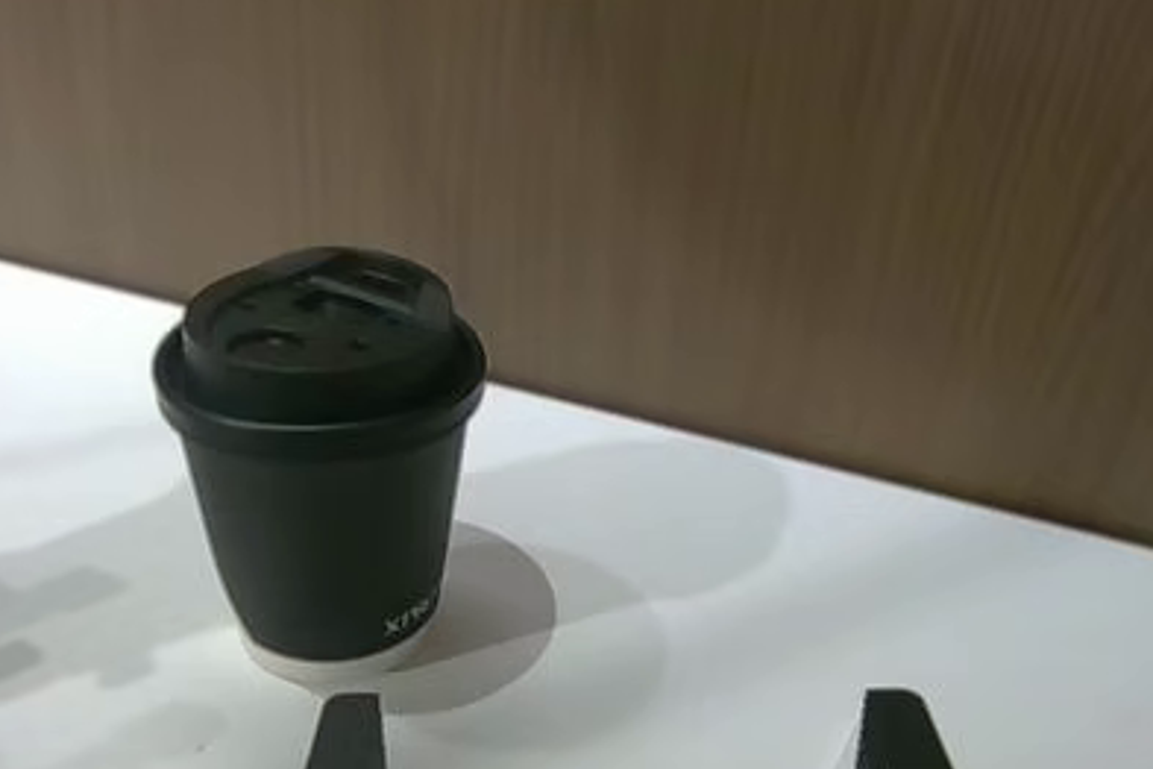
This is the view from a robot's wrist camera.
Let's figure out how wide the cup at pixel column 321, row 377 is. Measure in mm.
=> roughly 76 mm
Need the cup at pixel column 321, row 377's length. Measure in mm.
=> roughly 119 mm
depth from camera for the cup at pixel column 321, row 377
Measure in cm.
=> roughly 28.0 cm
